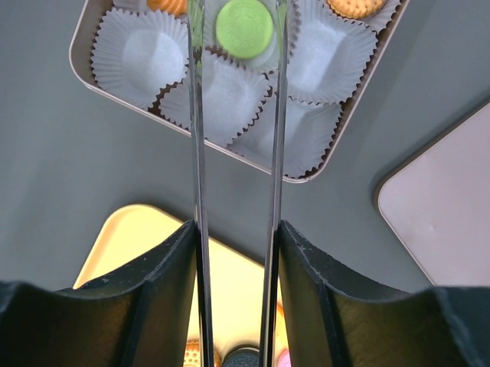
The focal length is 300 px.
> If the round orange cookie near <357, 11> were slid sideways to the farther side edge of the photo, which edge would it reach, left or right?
left
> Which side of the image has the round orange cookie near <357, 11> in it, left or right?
right
